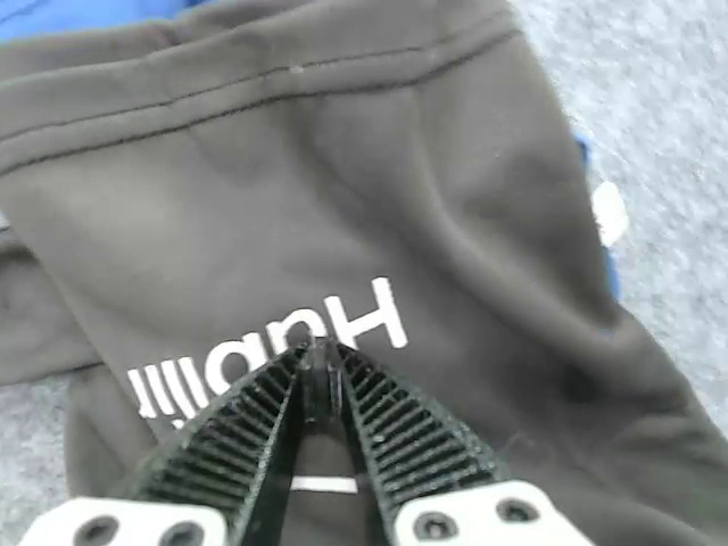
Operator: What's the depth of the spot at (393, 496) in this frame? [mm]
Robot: Approximately 82 mm
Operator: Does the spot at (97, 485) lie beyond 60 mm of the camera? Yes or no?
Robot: Yes
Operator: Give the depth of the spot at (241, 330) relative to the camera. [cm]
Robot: Approximately 14.1 cm
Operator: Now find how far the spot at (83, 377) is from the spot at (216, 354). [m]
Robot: Approximately 0.040 m
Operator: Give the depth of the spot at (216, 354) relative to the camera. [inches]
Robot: Approximately 5.6 in
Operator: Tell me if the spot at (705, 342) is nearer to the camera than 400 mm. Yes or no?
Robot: Yes
